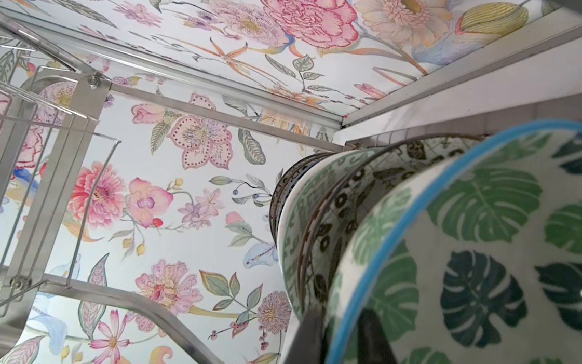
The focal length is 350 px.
The point at x=174, y=297 lies at roughly 868 millimeters from the camera.
Between the point at x=550, y=247 and the point at x=198, y=160, the object deeper in the scene is the point at x=198, y=160.
Relative to the camera, the green leaf bowl seen at x=525, y=265 sits at a depth of 131 millimeters.
The distance between the camera and the point at x=263, y=74 comes out to 707 millimeters.
The distance between the camera and the point at x=241, y=241 comes out to 878 millimeters.
In the real scene, the green leaf bowl seen at x=525, y=265 and the point at x=198, y=160 are separated by 792 millimeters, point to point.
The point at x=110, y=313 has a depth from the camera of 855 millimeters.
